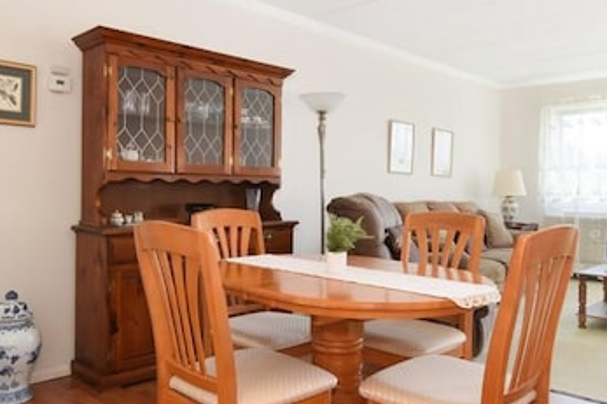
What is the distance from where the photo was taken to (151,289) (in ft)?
5.56

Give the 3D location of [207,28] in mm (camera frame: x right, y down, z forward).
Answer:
(-681, -1228, 3768)

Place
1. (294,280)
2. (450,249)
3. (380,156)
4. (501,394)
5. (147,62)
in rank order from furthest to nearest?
(380,156)
(147,62)
(450,249)
(294,280)
(501,394)

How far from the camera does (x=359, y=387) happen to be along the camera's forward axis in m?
1.87

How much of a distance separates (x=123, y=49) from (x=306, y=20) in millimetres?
1984

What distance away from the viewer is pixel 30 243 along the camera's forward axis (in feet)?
9.72

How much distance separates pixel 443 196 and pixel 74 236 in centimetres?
433

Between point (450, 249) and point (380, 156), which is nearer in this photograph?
point (450, 249)

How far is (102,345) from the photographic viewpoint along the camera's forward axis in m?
2.85

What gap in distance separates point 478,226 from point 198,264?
142 cm

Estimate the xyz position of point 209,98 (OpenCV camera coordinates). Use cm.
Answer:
(-59, -65, 335)

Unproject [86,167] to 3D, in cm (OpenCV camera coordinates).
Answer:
(-124, -20, 307)

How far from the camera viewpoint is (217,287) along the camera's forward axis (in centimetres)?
149

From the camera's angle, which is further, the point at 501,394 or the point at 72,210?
the point at 72,210

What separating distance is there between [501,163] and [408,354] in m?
5.73

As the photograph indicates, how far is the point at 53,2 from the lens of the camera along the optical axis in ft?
9.85

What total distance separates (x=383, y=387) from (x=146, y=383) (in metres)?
1.73

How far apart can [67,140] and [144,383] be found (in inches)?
56.6

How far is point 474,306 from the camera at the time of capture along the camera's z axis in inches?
67.1

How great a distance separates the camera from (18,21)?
2.88 meters

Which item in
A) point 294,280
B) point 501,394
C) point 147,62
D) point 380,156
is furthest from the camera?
point 380,156

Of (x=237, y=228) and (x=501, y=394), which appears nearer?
(x=501, y=394)

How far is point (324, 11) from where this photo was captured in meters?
4.26
